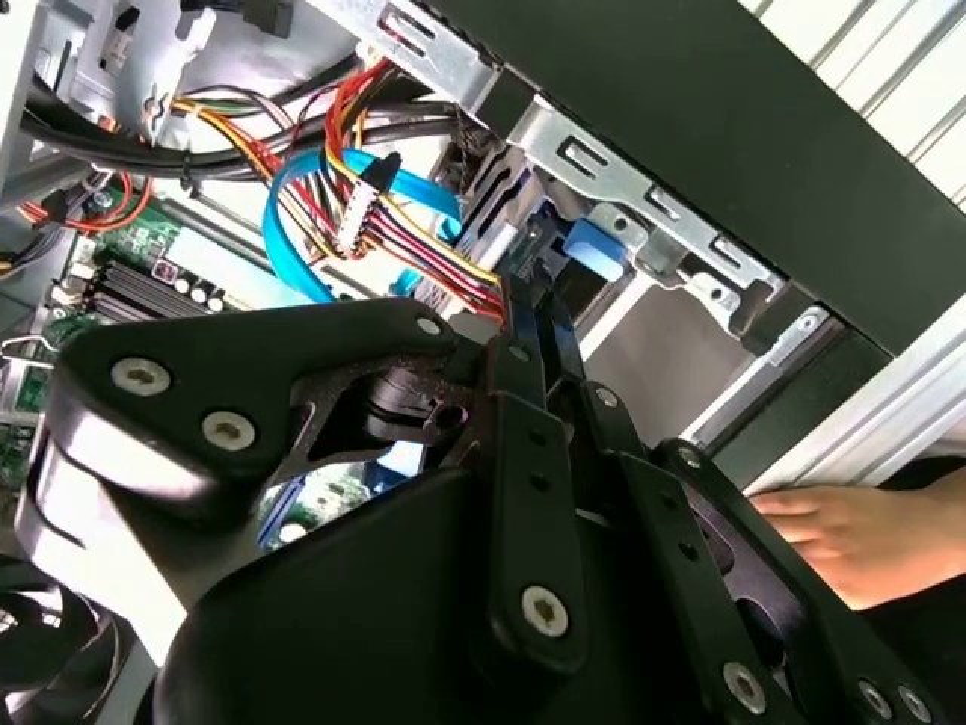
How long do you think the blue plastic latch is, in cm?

1.6 cm

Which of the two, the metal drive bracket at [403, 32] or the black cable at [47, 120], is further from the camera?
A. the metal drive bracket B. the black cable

B

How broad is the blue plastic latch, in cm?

1.0 cm

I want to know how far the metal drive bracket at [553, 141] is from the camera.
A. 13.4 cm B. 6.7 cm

A

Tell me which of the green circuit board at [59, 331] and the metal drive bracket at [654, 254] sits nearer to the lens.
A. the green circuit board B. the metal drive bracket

B

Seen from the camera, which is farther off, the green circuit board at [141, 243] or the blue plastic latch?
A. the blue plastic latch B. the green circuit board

B

